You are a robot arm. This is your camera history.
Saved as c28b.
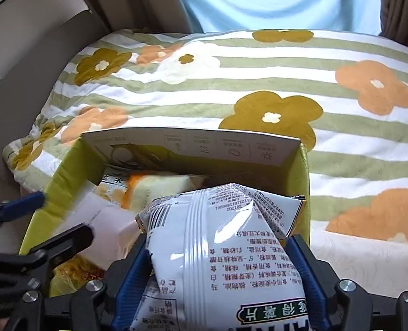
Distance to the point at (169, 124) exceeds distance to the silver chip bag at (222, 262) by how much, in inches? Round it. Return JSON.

{"value_in": 26}

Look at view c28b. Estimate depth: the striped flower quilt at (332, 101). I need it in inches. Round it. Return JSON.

{"value_in": 24}

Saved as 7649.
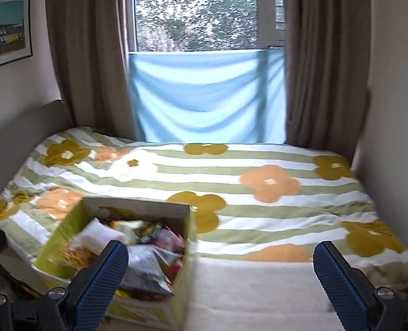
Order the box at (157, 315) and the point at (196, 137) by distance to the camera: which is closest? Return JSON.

{"value": "box at (157, 315)"}

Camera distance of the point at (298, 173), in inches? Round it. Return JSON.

{"value_in": 45}

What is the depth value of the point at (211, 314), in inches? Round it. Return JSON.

{"value_in": 16}

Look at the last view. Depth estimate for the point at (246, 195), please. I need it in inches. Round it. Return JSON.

{"value_in": 40}

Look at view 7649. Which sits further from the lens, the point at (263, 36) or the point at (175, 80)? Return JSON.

{"value": "point at (175, 80)"}

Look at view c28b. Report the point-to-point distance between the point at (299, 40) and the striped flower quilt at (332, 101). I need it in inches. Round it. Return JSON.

{"value_in": 15}

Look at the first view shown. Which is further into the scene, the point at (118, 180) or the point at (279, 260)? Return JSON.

{"value": "point at (118, 180)"}

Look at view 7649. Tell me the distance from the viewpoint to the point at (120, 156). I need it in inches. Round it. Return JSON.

{"value_in": 54}

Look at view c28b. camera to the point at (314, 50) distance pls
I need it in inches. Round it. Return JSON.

{"value_in": 30}

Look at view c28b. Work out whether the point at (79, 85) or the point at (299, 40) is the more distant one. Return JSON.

{"value": "point at (79, 85)"}

